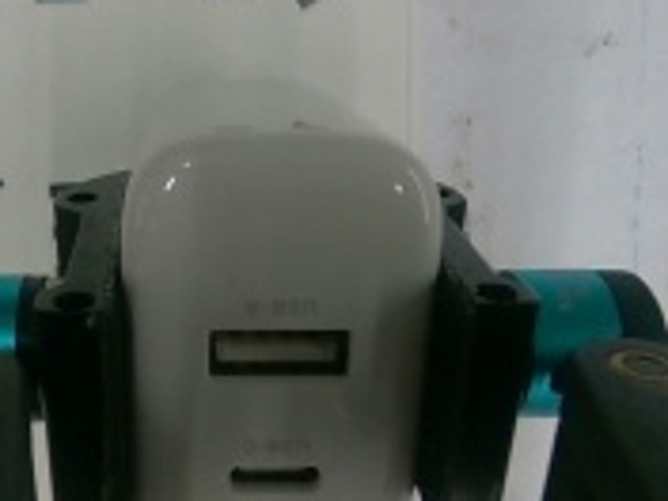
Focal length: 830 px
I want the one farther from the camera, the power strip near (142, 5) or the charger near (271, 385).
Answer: The power strip
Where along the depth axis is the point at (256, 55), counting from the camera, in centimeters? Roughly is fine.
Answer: 13 cm
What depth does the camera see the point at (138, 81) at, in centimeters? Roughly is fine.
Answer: 12 cm
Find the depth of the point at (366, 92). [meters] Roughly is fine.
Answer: 0.14 m
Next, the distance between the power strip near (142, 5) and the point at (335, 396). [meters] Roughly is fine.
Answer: 0.07 m
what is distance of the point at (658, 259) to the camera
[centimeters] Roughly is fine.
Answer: 19 cm
